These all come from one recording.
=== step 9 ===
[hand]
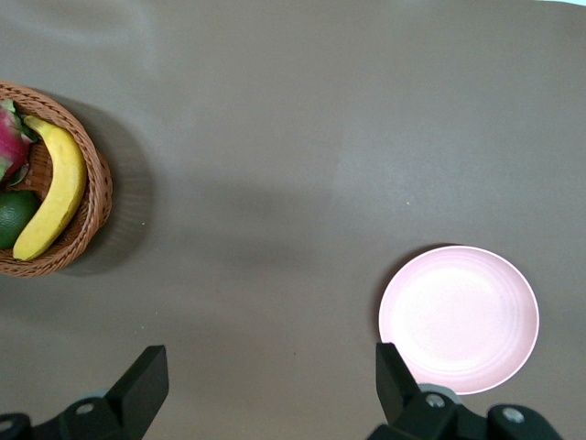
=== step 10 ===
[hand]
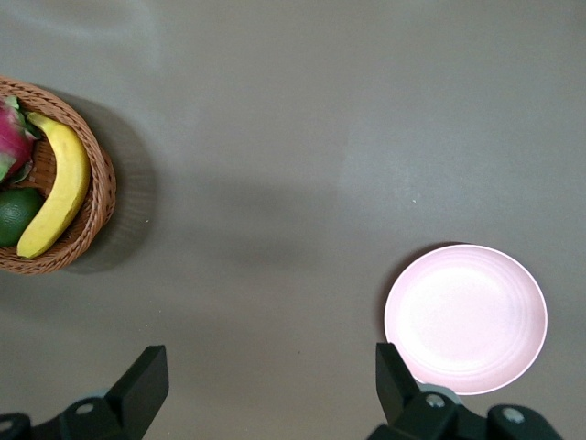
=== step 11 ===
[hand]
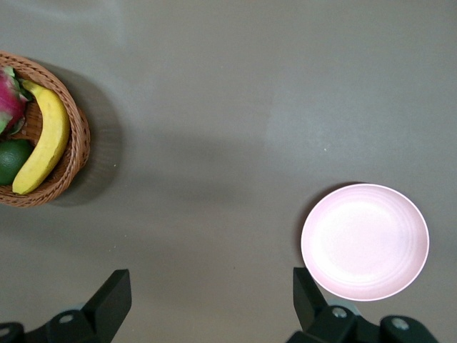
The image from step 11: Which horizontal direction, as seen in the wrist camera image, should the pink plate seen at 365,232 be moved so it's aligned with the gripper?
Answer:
left
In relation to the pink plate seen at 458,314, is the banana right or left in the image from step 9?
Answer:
left
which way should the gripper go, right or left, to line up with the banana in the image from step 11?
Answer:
left
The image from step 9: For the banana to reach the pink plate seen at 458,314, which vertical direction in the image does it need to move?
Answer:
down
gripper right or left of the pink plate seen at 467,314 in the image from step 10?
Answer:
left
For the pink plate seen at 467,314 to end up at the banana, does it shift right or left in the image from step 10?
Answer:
left
